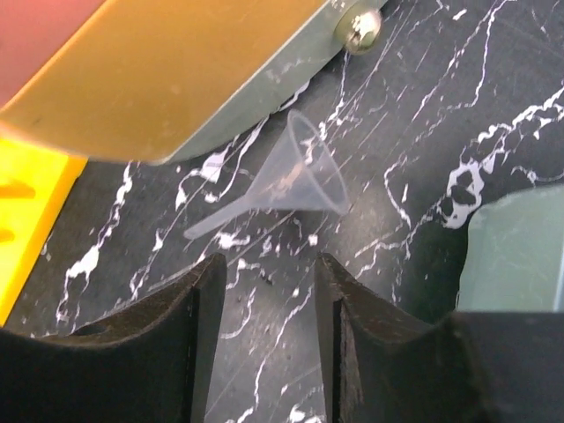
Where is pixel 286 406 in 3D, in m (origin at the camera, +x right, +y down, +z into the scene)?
(0.003, 0.129, 0.251)

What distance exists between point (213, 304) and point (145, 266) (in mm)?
152

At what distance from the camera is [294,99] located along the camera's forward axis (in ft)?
0.80

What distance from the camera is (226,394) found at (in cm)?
25.5

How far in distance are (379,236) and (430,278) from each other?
0.137 feet

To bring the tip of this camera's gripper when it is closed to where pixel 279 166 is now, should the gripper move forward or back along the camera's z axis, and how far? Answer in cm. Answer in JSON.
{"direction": "forward", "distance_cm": 9.6}

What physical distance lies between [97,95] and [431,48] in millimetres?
210

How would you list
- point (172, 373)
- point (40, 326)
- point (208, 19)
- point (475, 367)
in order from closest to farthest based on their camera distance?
1. point (475, 367)
2. point (172, 373)
3. point (208, 19)
4. point (40, 326)

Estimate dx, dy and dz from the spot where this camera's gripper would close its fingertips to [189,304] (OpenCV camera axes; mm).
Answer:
(-17, 4, -56)

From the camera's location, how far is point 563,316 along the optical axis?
34 millimetres

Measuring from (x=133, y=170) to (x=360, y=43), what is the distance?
0.16 metres

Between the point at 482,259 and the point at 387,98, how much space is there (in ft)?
0.37

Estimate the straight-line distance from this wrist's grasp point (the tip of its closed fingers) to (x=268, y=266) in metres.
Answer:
0.10

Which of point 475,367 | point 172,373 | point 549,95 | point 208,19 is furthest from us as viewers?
point 549,95

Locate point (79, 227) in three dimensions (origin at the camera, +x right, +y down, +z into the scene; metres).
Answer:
(-0.137, 0.011, 0.260)

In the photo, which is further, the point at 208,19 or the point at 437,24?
the point at 437,24

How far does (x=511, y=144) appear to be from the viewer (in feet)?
0.76

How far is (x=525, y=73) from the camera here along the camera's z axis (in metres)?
0.23

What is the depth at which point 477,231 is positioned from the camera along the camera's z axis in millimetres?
212

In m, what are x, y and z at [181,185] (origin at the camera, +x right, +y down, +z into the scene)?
(-0.066, -0.017, 0.252)

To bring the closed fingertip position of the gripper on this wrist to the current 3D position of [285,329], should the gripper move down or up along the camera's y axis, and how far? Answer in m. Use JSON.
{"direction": "down", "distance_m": 0.058}

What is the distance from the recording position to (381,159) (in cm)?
24.0

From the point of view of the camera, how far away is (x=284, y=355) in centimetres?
25.0

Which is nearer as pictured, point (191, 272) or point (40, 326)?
point (191, 272)

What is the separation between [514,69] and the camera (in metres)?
0.23

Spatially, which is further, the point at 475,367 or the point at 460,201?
the point at 460,201

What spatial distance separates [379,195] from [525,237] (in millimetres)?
103
